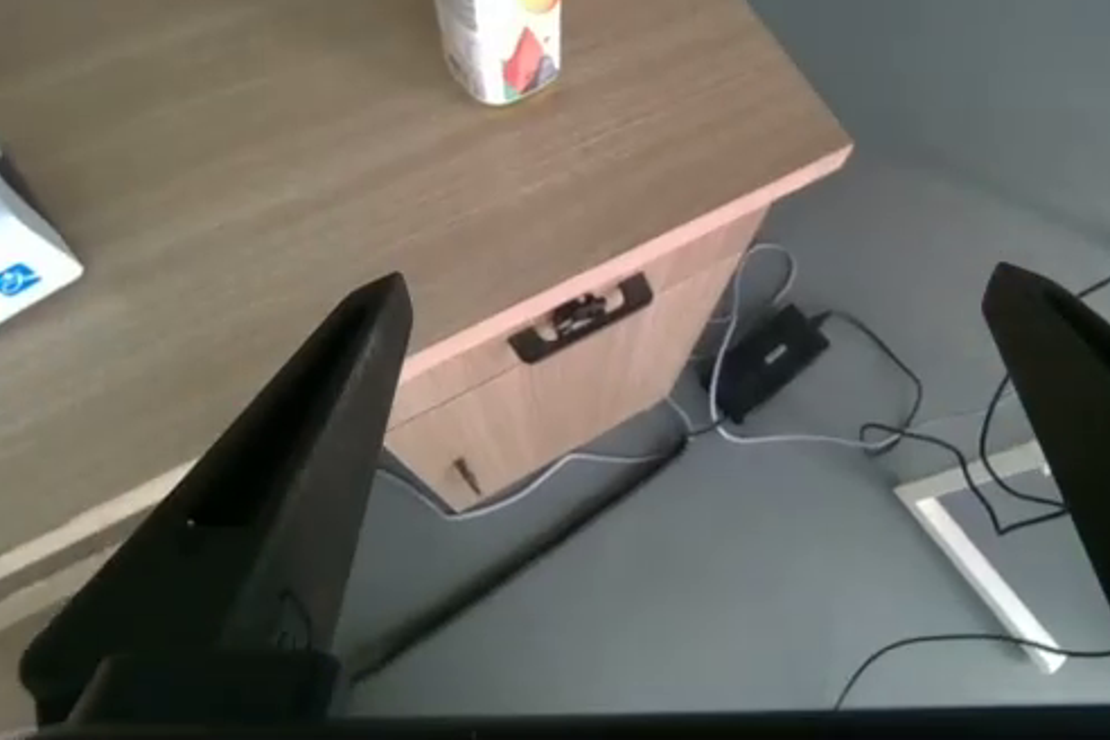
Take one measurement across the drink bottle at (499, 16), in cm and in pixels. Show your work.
Real size ~ 6.4 cm
Endpoints: (438, 16), (560, 16)
Apparent size = 560 - 438 = 122 px
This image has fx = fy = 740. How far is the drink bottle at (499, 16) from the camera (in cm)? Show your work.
Depth = focal length * real size / apparent size = 740 * 6.4 / 122 = 38.8 cm
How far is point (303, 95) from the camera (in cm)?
44.2
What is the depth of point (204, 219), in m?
0.407
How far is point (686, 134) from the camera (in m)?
0.464
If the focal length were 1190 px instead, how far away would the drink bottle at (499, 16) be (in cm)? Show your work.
Depth = focal length * real size / apparent size = 1190 * 6.4 / 122 = 62.4 cm
